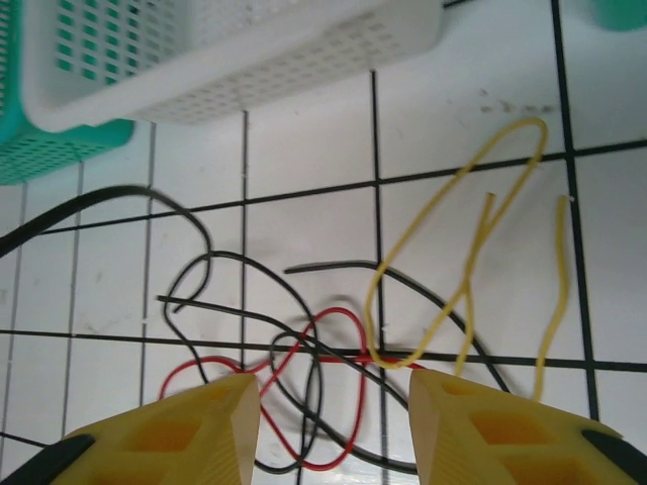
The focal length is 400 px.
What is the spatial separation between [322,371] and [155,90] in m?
0.177

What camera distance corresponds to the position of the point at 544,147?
0.652 ft

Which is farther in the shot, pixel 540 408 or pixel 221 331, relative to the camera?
pixel 221 331

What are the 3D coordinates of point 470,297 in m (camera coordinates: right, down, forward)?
(0.070, 0.024, 0.188)

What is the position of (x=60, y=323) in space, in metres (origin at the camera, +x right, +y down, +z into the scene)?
(-0.247, 0.072, 0.371)

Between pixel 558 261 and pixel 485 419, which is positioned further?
pixel 558 261

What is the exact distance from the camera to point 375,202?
0.238m

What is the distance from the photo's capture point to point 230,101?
0.844 ft

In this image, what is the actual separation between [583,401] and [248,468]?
16.7 cm

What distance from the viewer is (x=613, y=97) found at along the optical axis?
188mm

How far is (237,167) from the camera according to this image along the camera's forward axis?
0.291 meters

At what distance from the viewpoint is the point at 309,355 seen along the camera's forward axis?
247 mm

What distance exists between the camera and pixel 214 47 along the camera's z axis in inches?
6.57

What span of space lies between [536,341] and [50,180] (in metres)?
0.454

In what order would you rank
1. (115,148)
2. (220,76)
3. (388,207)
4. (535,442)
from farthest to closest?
(115,148) → (388,207) → (220,76) → (535,442)

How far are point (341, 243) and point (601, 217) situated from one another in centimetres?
13.4

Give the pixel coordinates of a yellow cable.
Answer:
[460, 292]

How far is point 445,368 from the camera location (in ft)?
0.688

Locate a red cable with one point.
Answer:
(363,341)
